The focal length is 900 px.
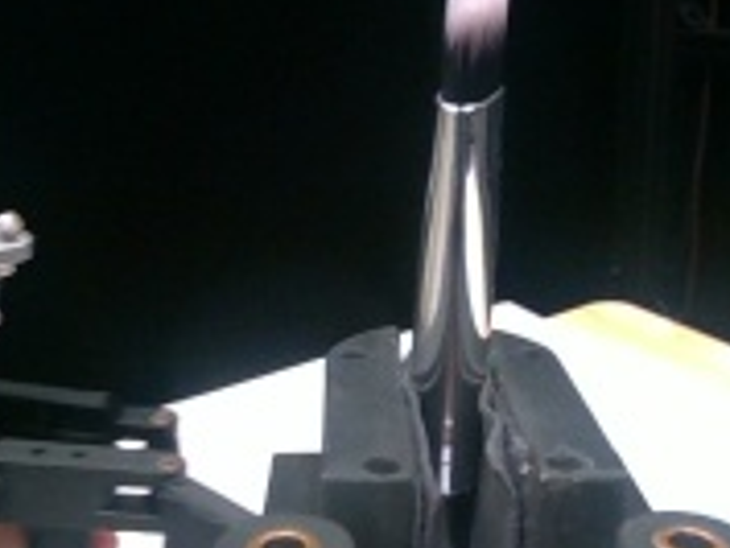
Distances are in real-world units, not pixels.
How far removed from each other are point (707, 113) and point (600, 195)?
8.54 inches

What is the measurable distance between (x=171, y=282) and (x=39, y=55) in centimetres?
34.9

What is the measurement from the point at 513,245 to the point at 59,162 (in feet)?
2.48

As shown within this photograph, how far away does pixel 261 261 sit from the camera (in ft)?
4.44

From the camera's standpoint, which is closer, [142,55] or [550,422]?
[550,422]

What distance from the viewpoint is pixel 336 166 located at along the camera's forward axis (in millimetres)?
1375

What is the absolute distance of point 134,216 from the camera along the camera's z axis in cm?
122.6

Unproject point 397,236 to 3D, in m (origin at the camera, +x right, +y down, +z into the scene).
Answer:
(0.053, -0.058, 1.464)

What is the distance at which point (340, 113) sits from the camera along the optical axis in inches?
53.28

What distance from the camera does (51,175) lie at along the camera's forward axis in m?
1.15

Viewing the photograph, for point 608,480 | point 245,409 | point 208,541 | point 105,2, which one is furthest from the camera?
point 105,2

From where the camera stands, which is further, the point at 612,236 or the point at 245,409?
the point at 612,236

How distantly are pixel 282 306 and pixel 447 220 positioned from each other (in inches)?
51.89

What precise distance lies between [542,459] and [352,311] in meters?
1.39

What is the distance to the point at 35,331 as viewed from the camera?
47.21 inches

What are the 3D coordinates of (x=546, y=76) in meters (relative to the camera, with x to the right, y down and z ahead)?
(0.288, -0.313, 1.460)

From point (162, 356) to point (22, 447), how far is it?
1114 millimetres

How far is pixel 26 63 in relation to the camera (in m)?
1.10

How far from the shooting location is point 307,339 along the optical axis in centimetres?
143.8

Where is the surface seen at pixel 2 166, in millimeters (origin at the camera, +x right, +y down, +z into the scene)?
(-449, -131, 1115)

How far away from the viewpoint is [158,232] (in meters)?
1.25

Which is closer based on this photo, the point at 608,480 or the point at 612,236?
the point at 608,480

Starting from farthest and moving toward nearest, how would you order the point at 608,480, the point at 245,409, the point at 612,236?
the point at 612,236 > the point at 245,409 > the point at 608,480
